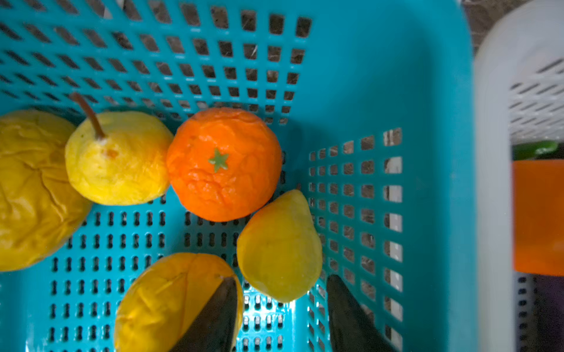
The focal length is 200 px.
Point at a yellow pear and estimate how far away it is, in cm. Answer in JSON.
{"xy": [119, 158], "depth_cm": 9.5}
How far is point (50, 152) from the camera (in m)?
0.107
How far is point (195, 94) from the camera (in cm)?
11.4
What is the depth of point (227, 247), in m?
0.152
